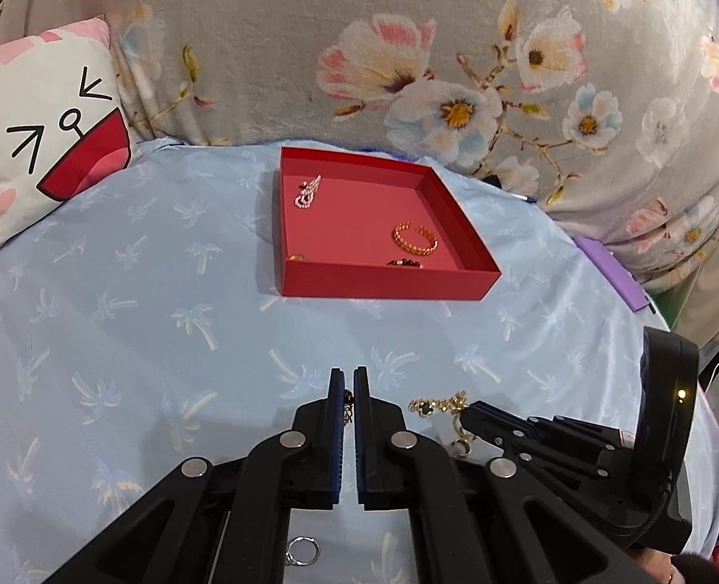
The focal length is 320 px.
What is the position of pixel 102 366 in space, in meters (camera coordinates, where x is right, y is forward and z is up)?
(-0.202, 0.186, -0.059)

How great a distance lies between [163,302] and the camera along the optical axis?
0.251m

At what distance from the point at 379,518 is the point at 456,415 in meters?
0.111

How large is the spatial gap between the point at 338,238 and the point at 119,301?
25.5 centimetres

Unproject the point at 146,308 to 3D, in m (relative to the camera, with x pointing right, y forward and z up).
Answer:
(-0.190, 0.240, -0.014)

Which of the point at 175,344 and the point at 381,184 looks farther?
the point at 381,184

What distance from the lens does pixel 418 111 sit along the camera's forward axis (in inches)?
19.86

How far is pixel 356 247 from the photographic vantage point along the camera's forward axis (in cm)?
37.7

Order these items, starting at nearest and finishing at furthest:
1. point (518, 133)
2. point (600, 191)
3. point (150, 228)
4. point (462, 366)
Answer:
point (462, 366), point (150, 228), point (518, 133), point (600, 191)

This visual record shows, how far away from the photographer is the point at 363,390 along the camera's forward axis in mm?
109

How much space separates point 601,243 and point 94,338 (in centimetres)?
104.1

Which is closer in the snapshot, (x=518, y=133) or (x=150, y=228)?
(x=150, y=228)

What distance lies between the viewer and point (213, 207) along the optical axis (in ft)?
1.176

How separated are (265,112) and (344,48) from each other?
0.587 ft

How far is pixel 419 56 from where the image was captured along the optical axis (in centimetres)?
41.4

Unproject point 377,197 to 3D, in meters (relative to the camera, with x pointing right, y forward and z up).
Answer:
(0.027, 0.464, 0.142)

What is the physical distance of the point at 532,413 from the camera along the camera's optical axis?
0.871 ft

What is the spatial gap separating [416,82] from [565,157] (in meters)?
0.379

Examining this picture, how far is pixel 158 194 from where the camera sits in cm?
35.4

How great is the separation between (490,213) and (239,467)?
1.830 ft

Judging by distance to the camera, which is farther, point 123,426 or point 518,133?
point 518,133

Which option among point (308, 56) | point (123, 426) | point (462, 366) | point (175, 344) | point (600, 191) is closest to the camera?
point (123, 426)

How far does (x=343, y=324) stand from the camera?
0.960 feet
